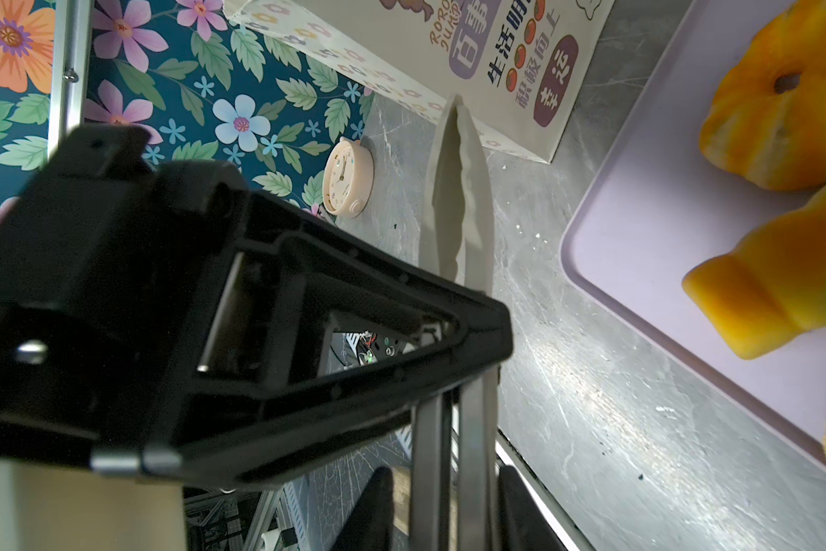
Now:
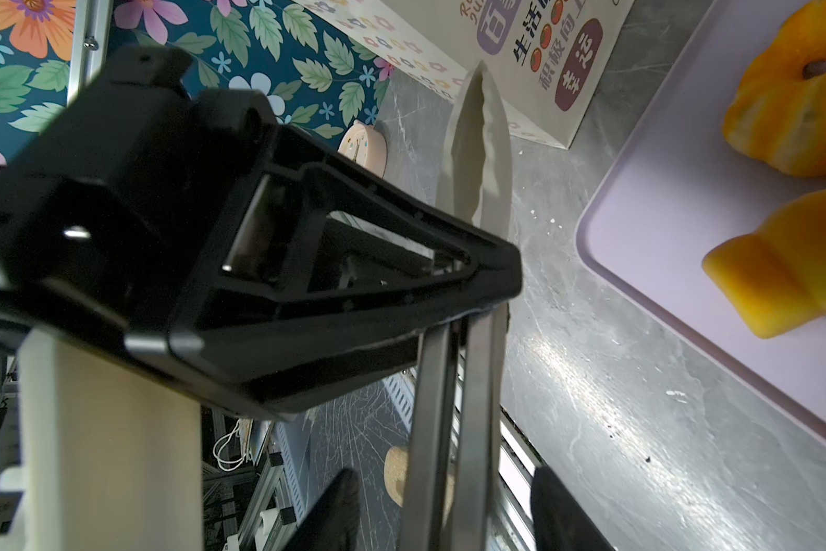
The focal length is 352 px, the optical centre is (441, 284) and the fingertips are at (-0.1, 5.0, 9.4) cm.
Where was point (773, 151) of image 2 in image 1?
[749, 167]
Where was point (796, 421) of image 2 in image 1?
[784, 439]
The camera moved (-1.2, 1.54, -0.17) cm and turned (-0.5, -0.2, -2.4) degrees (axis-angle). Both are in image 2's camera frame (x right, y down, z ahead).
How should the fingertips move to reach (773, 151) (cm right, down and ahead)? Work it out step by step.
Match in image 1: (749, 167)
Lens distortion: small
Without the rotation = (749, 167) rotated by (0.5, 0.2, 2.4) degrees = (757, 176)
Parallax in y = 176 − 151 = 25 px
Pixels from centre = 176 − 284 = -108 px
Depth = (focal length × move down − pixels from centre × move ahead) / parallax = (352 × 1.54 − (-108) × (-0.17)) / 25 = (542.08 − 18.36) / 25 = 523.72 / 25 = 20.9 cm
Right of the camera ≈ 19.8 cm
Down from the camera ≈ -7.4 cm
From the fingertips = (right, down, depth) − fingertips = (19.8, -7.4, 20.9) − (-0.1, 5.0, 9.4) = (19.9, -12.4, 11.5) cm
Would the fingertips close on that exact spot? no
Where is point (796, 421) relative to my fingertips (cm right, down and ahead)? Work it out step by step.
Match in image 1: (784, 439)
Lens distortion: small
Without the rotation = (784, 439) rotated by (0.5, 0.2, 2.4) degrees = (778, 450)
Parallax in y = 450 − 421 = 29 px
Pixels from centre = 450 − 284 = 166 px
Depth = (focal length × move down − pixels from centre × move ahead) / parallax = (352 × 1.54 − 166 × (-0.17)) / 29 = (542.08 − (-28.22)) / 29 = 570.3 / 29 = 19.7 cm
Right of the camera ≈ 19.9 cm
Down from the camera ≈ 7.3 cm
From the fingertips = (right, down, depth) − fingertips = (19.9, 7.3, 19.7) − (-0.1, 5.0, 9.4) = (20.0, 2.3, 10.3) cm
Would the fingertips close on that exact spot? no
